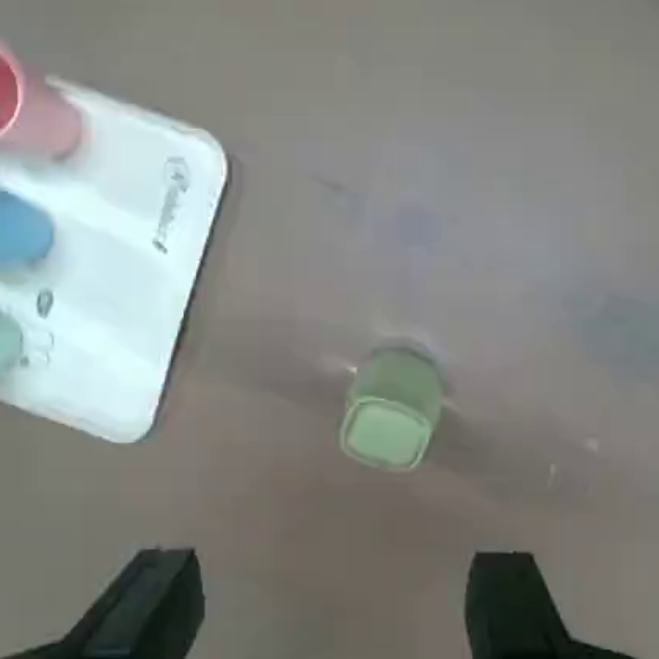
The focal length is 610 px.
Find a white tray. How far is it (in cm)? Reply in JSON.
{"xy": [98, 308], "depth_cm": 58.4}
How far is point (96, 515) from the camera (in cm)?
61.4
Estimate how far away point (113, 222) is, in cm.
57.2
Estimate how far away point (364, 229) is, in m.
0.555
